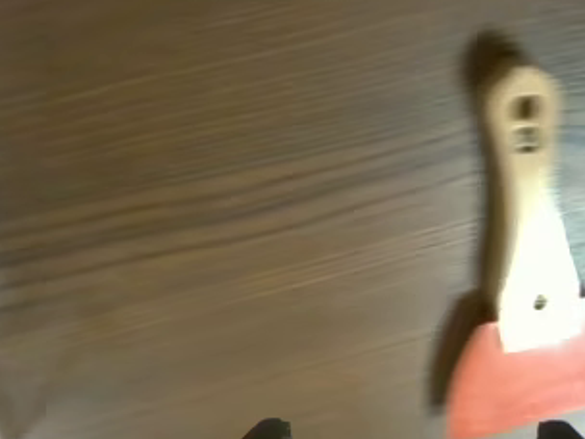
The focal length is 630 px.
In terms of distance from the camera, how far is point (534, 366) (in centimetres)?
27.6

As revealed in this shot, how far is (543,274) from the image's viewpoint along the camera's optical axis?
0.817 feet

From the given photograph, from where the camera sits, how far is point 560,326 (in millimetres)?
264

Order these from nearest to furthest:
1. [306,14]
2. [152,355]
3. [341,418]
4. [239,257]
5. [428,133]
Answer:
[306,14] < [428,133] < [239,257] < [152,355] < [341,418]

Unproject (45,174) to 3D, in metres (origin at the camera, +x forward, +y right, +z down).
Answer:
(0.240, -0.085, -0.016)

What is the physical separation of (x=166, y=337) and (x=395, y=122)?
5.16 inches

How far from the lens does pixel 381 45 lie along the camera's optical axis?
0.22m

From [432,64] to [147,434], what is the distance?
0.21 m

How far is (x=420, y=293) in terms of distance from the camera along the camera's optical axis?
0.27 m

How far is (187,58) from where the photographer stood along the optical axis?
0.22 m

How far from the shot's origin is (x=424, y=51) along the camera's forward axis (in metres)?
0.22

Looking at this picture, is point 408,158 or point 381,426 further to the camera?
point 381,426

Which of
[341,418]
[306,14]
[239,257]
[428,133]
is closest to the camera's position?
[306,14]

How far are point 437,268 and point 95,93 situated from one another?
148mm

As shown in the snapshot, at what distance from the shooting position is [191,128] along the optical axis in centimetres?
23.3

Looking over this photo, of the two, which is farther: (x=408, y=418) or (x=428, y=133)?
(x=408, y=418)

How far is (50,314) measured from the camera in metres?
0.27

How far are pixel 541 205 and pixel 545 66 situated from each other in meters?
0.05

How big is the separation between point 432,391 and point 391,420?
25mm

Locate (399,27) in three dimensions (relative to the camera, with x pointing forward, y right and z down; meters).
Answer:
(0.218, 0.038, -0.068)

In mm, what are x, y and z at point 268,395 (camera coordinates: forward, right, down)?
(293, -10, 81)

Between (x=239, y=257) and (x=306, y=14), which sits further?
(x=239, y=257)

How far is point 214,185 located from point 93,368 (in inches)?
3.89
